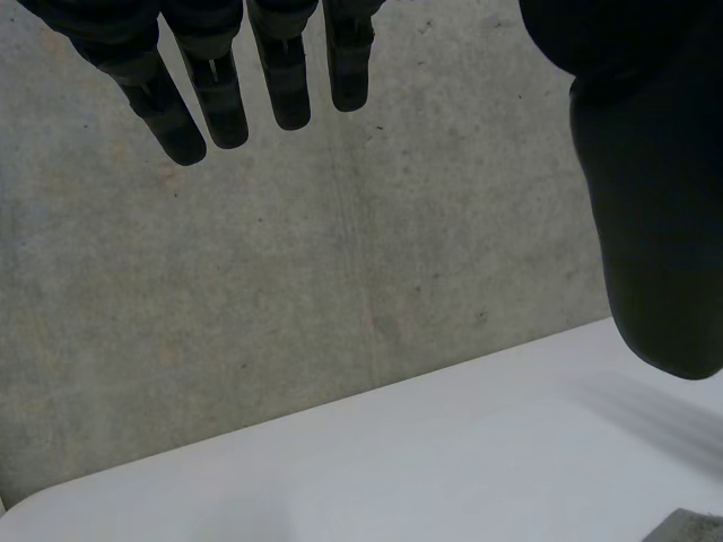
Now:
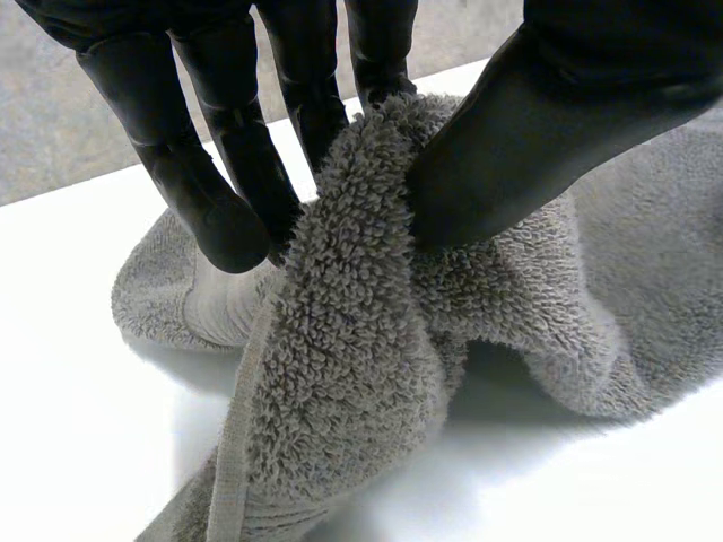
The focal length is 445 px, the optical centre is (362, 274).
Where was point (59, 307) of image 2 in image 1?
out of view
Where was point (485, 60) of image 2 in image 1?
[592, 324]
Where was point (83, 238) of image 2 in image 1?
out of view
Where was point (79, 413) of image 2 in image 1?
out of view
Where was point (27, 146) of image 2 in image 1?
[165, 408]
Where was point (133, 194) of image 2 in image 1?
[250, 479]
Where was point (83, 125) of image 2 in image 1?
[215, 391]
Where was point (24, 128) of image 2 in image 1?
[167, 393]
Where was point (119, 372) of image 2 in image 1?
out of view
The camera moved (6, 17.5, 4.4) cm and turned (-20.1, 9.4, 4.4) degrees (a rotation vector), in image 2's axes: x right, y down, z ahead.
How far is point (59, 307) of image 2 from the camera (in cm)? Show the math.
Match in image 1: out of view, so can't triangulate
Depth by eye ≈ 38.3 cm
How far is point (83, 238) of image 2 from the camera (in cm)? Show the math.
Match in image 1: out of view, so can't triangulate
Depth by eye ≈ 48.1 cm
